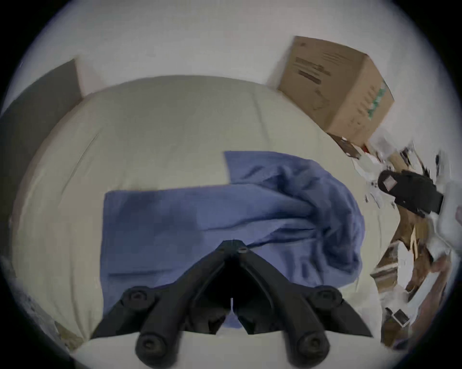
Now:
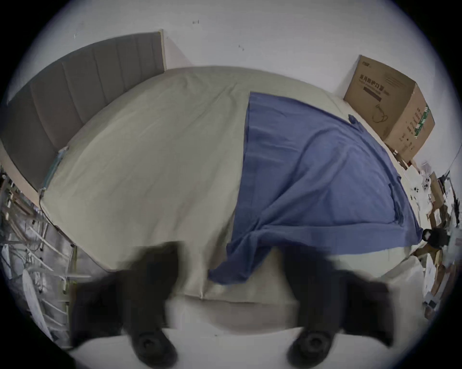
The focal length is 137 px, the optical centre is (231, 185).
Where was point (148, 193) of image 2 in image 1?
out of view
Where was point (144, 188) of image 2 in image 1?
out of view
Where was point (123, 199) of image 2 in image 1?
out of view
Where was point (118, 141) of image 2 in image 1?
out of view
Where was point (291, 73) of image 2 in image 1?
[212, 71]
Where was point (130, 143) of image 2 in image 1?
out of view
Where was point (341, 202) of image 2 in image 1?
hidden
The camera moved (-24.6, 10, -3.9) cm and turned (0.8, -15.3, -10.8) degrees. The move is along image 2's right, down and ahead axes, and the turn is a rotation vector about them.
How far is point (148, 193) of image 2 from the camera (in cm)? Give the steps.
Same point in image 1: out of view, so can't triangulate
Depth ≈ 16.1 cm
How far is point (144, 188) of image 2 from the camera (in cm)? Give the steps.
Same point in image 1: out of view, so can't triangulate
Depth ≈ 16.5 cm
